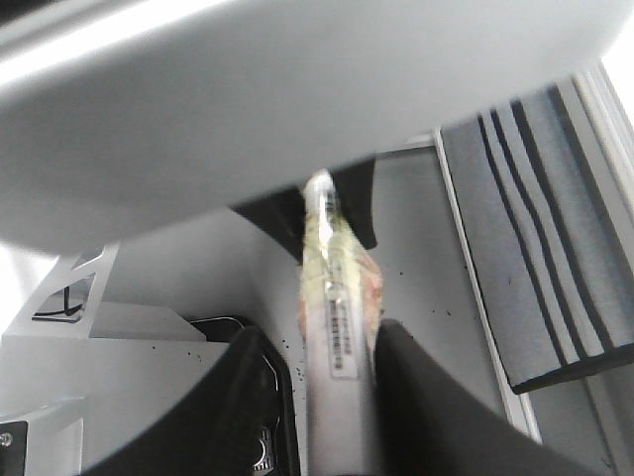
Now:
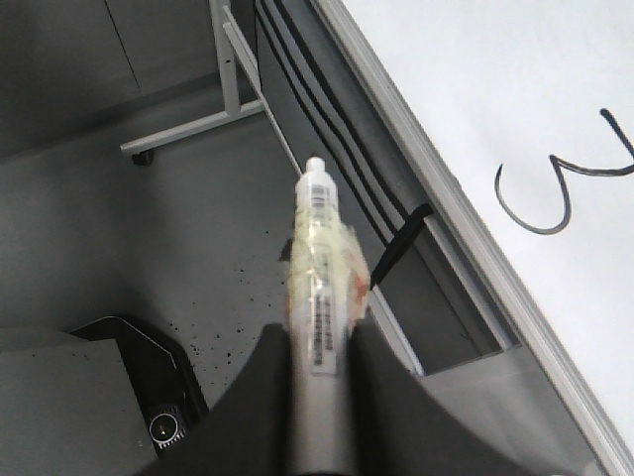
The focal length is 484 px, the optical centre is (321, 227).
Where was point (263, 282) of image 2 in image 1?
hidden
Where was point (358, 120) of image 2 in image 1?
[569, 206]
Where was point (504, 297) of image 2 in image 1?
out of view
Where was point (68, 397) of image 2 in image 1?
[173, 397]
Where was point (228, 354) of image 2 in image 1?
hidden
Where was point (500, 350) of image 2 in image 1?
out of view
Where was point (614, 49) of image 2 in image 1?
out of view
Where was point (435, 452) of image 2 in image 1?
on the gripper
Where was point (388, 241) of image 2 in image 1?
[568, 361]
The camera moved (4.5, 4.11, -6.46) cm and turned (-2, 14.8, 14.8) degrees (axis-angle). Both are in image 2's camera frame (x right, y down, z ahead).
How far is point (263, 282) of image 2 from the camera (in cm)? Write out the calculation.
Same point in image 1: hidden, so can't triangulate
Estimated depth ≈ 114.9 cm
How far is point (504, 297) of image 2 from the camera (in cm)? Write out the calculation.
Same point in image 1: out of view, so can't triangulate
Estimated depth ≈ 32.1 cm
